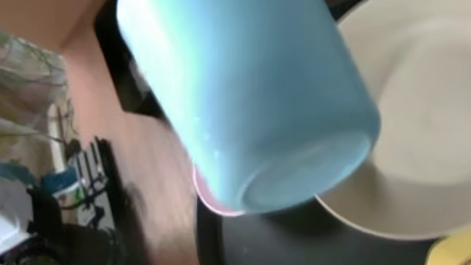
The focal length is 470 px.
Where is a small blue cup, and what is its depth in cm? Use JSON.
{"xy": [226, 22], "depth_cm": 14.1}
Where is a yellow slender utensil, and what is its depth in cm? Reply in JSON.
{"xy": [454, 248], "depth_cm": 33.1}
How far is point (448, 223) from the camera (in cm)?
32.1
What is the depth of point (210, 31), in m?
0.141
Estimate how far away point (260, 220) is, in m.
0.466
